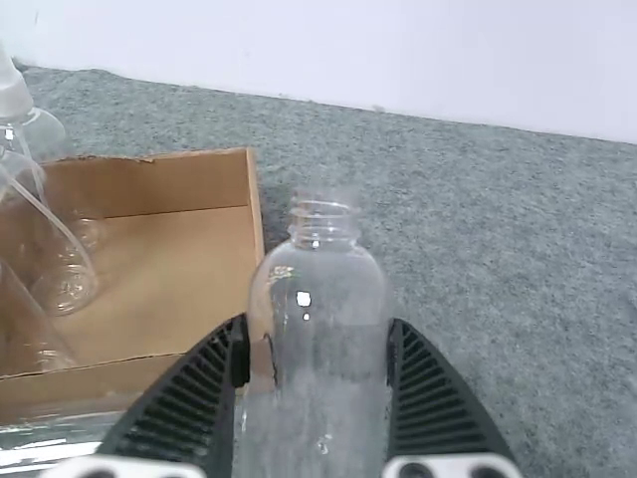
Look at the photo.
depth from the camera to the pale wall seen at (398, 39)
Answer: Around 30.7 cm
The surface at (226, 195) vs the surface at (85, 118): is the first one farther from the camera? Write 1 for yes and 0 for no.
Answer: 0
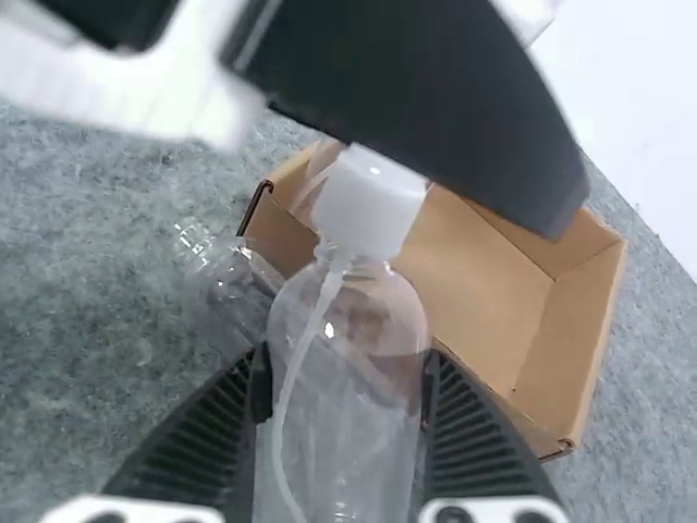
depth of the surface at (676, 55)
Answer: Around 35.4 cm
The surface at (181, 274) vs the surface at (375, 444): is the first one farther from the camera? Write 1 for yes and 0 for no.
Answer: 1
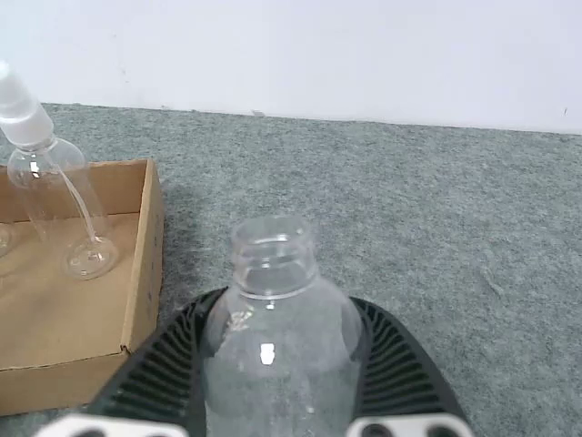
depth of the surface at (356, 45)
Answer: Around 35.2 cm
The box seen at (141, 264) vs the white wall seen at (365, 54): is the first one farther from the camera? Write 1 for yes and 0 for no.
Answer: 0
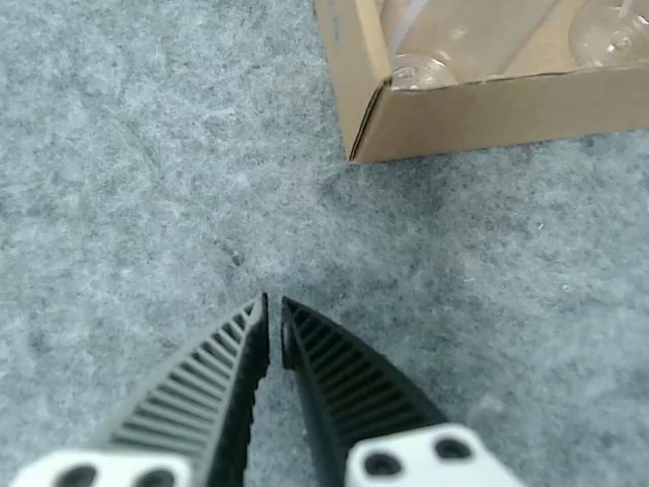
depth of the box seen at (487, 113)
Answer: Around 14.1 cm
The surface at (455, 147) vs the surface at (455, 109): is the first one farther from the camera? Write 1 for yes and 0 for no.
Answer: 1
